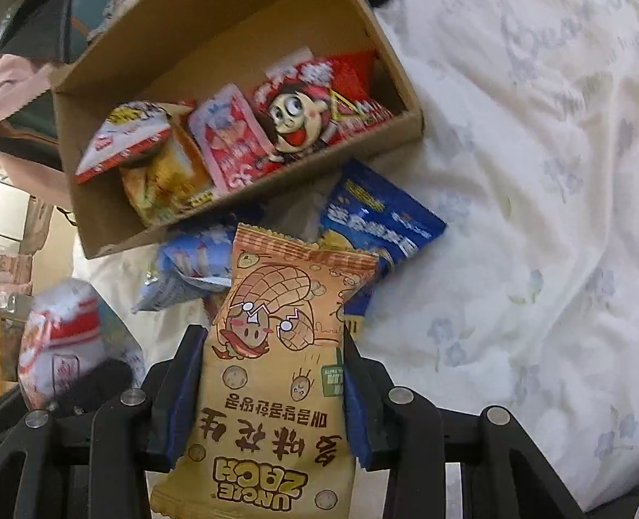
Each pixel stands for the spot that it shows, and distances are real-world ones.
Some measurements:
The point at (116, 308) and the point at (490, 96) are 41.5 centimeters apart.
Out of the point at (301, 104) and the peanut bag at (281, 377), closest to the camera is the peanut bag at (281, 377).
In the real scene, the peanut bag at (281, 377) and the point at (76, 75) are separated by 32.2 centimeters, point to point.
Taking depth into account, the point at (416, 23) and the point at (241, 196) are 22.5 centimeters apart.
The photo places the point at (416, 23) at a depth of 24.0 centimeters.
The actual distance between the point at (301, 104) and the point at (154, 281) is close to 16.0 centimeters.
